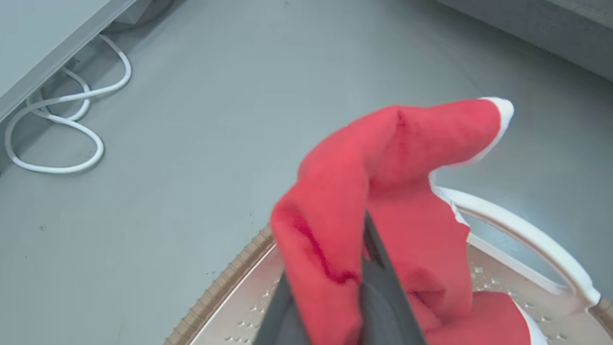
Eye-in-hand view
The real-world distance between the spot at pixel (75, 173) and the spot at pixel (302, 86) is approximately 29.9 cm.
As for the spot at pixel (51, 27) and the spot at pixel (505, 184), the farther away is the spot at pixel (51, 27).
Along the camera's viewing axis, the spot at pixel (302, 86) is 45.8 cm out.
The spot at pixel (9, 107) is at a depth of 44.0 cm.
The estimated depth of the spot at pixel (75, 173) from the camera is 46.4 cm.
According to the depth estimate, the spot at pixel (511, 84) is 40.2 cm from the camera.
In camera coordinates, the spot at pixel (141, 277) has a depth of 38.9 cm.
